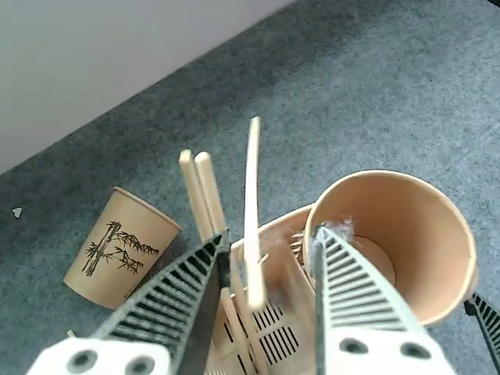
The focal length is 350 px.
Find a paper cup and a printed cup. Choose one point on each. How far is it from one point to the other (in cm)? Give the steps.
Paper cup: pixel (391, 233), depth ≈ 21.5 cm
Printed cup: pixel (117, 251), depth ≈ 29.6 cm
Offset in the image plane ≈ 19.8 cm
Depth offset = 29.6 − 21.5 = 8.1 cm
Straight-line distance = √(offset in the image plane² + depth offset²) = √(19.8² + 8.1²) = 21.4 cm
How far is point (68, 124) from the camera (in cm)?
41.1
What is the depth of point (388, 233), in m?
0.216
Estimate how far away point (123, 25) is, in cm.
37.1
